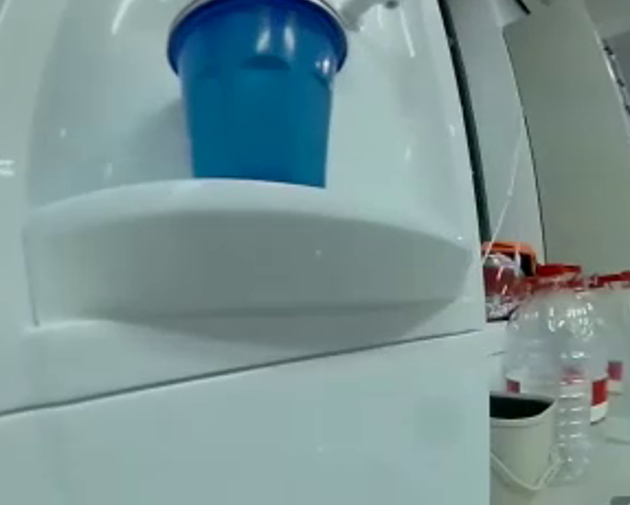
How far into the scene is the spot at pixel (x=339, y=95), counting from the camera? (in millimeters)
Roughly 230 mm
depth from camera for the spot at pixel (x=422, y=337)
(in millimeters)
Roughly 176 mm
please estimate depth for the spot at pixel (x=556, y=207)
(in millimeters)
Roughly 1168 mm
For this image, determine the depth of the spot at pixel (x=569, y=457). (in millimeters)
Roughly 472 mm
